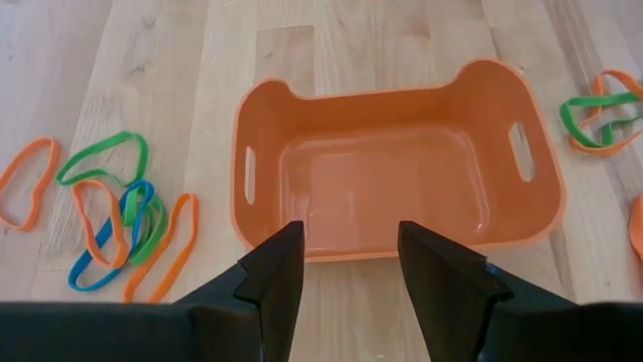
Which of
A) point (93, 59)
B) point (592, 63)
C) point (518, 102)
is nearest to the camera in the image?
point (518, 102)

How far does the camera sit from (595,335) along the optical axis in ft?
0.127

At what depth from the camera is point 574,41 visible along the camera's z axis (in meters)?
0.245

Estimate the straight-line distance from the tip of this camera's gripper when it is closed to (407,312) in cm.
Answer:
10.2

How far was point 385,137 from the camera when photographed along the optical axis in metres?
0.223

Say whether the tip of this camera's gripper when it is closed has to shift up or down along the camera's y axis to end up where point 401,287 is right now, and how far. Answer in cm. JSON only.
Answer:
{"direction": "down", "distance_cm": 4.2}

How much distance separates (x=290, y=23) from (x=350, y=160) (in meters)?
0.138

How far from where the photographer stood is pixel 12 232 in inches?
8.82

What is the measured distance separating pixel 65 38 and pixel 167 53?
0.102 meters

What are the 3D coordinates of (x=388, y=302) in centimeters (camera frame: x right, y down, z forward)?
(3.7, 6.9, 19.0)

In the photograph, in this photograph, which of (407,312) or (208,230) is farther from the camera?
(208,230)

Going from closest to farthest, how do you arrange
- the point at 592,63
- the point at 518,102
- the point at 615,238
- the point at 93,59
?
the point at 518,102
the point at 615,238
the point at 592,63
the point at 93,59

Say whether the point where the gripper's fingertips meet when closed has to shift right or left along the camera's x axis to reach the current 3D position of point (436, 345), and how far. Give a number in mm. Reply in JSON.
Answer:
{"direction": "right", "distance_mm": 18}

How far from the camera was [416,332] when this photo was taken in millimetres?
183

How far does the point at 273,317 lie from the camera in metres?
0.066

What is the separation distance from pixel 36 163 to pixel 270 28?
8.23 inches

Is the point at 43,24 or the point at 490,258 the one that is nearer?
the point at 490,258

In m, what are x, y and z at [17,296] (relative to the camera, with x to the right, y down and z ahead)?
(-0.198, 0.072, 0.208)

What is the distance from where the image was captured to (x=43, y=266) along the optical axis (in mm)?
214

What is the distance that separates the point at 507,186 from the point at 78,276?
27.2cm

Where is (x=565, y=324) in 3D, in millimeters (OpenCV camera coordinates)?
(32, 19, 43)

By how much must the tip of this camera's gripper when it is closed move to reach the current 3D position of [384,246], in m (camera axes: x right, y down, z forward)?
(0.027, 0.020, 0.091)

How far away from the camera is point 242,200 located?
167 mm

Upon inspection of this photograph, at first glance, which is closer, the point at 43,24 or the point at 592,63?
the point at 592,63

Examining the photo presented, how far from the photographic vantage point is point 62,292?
0.206 metres

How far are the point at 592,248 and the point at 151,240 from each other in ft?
0.892

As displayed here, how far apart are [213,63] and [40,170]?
15.2cm
